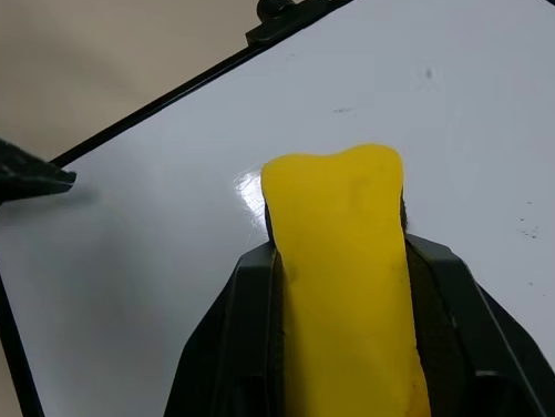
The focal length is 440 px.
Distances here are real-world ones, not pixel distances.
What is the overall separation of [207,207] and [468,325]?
0.081 metres

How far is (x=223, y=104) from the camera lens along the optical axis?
0.467 feet

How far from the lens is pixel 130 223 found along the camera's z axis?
127 mm

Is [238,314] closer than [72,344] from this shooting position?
Yes

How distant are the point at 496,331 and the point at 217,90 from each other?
0.113 m

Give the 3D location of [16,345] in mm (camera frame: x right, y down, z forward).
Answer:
(-67, 35, 113)

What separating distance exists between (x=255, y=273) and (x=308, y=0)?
4.53 inches

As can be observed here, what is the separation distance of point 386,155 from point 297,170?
0.068 feet

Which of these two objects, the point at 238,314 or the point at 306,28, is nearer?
the point at 238,314

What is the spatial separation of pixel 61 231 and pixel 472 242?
0.375ft

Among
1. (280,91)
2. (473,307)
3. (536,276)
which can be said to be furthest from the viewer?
(280,91)

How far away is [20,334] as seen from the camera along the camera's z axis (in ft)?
0.375

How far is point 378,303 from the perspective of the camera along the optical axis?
0.084 metres

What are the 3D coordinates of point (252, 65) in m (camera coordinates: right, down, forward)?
(-0.008, -0.048, 0.148)

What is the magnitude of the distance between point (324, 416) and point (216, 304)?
2.9 centimetres

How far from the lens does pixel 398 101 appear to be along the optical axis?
5.29 inches

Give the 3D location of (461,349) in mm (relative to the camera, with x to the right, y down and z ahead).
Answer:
(27, 21, 62)

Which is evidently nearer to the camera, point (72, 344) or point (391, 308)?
point (391, 308)

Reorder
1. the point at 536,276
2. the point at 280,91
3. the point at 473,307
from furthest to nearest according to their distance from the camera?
1. the point at 280,91
2. the point at 536,276
3. the point at 473,307

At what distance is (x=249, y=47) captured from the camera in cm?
15.2

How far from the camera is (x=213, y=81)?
14.7 cm

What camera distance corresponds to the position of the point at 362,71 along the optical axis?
0.142 metres

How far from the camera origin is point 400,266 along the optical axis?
3.44 inches
